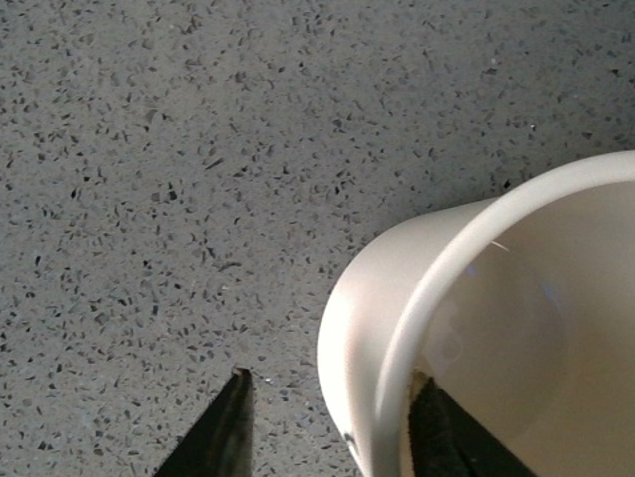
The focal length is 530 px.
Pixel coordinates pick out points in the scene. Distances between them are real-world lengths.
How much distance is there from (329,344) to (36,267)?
0.090m

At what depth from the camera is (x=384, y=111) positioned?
0.171m

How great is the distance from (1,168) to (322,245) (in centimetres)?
9.8

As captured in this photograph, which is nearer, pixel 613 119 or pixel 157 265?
pixel 157 265

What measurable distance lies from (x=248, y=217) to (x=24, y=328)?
0.075 meters

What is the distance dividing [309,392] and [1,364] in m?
0.093

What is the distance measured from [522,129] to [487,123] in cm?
1.2

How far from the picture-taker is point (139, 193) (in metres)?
0.157

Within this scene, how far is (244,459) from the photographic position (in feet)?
0.277

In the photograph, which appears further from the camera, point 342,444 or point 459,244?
point 342,444

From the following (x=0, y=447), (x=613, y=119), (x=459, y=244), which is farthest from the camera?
(x=613, y=119)

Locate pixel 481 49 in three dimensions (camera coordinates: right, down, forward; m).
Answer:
(0.052, -0.060, 0.177)

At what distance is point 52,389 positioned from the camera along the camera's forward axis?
15.1 centimetres

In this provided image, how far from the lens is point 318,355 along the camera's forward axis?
0.540 ft

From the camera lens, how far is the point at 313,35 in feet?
0.551

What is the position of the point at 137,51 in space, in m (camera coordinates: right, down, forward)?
(-0.054, -0.056, 0.159)

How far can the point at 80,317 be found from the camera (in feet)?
0.503

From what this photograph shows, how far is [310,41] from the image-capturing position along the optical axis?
6.60 inches

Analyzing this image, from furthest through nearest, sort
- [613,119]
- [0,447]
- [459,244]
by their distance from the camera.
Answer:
[613,119], [0,447], [459,244]

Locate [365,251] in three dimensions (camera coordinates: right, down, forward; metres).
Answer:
(0.014, 0.004, 0.165)

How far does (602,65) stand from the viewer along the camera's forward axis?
0.602 ft
